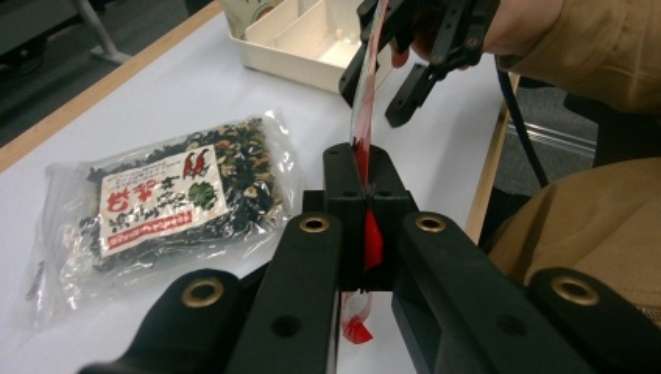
The z-distance from the camera to the surface at (25, 271) is 31.6 centimetres.
The z-distance from the camera to the surface at (334, 127) is 42.0 centimetres.
The z-distance from the camera to the surface at (66, 317) is 28.7 centimetres.
The z-distance from the camera to the surface at (604, 24) is 27.9 centimetres.
The z-distance from the camera to the surface at (30, 106) is 154.8 centimetres.
The z-distance from the camera to the surface at (451, 125) is 41.5 centimetres.
Taking depth into account, the surface at (25, 271) and the surface at (334, 127) are 34.7 centimetres apart.
